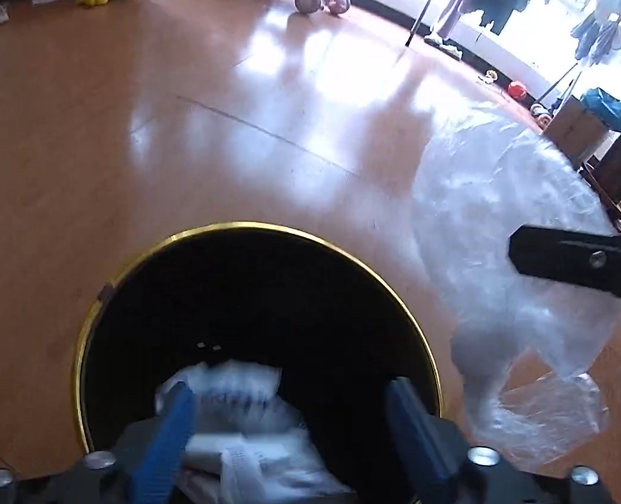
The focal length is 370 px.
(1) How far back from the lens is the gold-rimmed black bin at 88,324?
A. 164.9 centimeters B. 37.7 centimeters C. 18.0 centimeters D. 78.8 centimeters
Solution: C
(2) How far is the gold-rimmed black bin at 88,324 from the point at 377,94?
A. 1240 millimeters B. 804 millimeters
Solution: A
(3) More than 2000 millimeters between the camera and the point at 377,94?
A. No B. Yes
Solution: A
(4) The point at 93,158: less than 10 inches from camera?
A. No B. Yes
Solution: A
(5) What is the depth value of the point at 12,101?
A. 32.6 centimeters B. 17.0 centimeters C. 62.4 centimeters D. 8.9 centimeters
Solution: C
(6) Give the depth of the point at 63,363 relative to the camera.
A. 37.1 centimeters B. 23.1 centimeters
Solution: A
